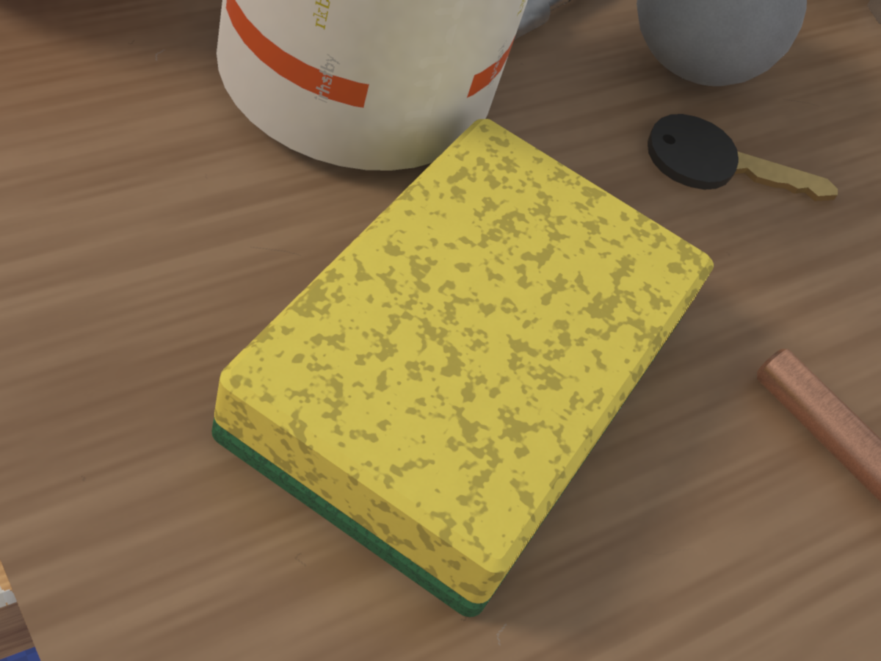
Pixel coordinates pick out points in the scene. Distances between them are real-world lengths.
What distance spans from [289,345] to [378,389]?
21 mm

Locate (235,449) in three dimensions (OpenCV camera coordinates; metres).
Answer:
(-0.044, 0.026, 0.270)

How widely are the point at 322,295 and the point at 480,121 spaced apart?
0.242 ft

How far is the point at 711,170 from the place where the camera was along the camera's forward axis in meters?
0.360

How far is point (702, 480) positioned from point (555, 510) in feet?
0.129

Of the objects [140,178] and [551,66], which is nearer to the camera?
[140,178]

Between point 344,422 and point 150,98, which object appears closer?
point 344,422

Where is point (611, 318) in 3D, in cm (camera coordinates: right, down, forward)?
(4.0, -0.3, 28.9)

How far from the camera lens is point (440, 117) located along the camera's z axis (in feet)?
1.040

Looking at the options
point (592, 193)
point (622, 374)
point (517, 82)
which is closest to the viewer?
point (622, 374)

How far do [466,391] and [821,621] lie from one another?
3.84 inches

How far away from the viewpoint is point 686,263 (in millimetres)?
305

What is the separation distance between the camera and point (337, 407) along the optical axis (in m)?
0.257

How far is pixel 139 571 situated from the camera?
0.828 ft

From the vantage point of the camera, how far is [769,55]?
36.1cm

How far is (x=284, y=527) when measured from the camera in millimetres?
265

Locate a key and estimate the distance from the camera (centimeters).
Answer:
(719, 159), 36.3 centimeters

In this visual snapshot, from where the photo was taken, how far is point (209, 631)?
0.814 ft
